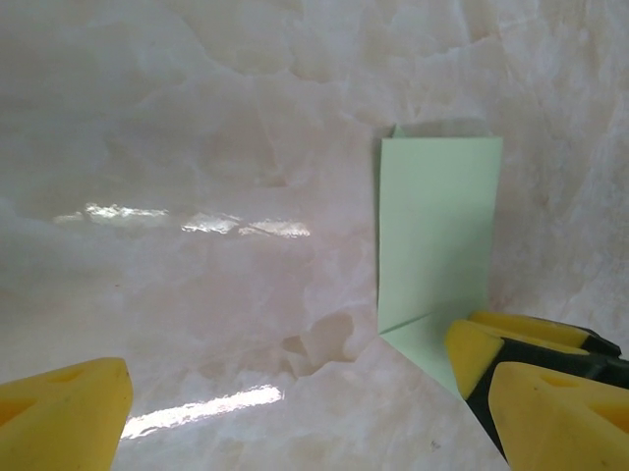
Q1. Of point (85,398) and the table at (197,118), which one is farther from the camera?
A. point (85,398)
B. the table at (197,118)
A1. B. the table at (197,118)

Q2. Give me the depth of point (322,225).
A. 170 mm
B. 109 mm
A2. A. 170 mm

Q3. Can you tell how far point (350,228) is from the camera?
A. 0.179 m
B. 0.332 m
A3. A. 0.179 m

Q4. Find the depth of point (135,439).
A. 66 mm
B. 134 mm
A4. B. 134 mm

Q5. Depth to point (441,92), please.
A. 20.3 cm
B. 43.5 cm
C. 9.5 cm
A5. A. 20.3 cm

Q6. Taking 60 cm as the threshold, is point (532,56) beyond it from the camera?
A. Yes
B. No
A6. B. No

